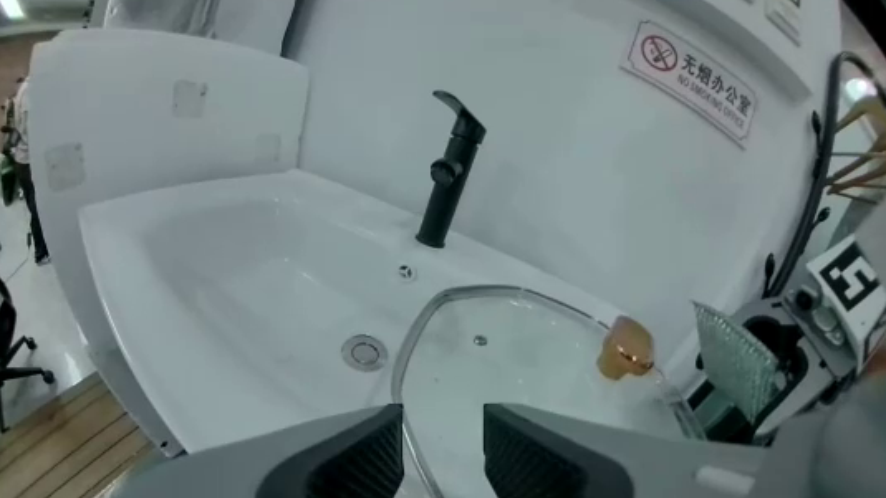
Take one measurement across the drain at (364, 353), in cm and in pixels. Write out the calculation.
True size ~ 6.0 cm
Opposite edges: (341, 353), (386, 353)
Apparent size = 386 - 341 = 45 px
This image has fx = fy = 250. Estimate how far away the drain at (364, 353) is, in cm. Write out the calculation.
Distance from the camera = focal length * true size / apparent size = 250 * 6.0 / 45 = 33.3 cm
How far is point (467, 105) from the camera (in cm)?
37.0
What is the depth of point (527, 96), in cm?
33.7
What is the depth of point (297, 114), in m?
0.439
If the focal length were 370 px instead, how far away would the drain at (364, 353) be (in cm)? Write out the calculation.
Distance from the camera = focal length * true size / apparent size = 370 * 6.0 / 45 = 49.3 cm
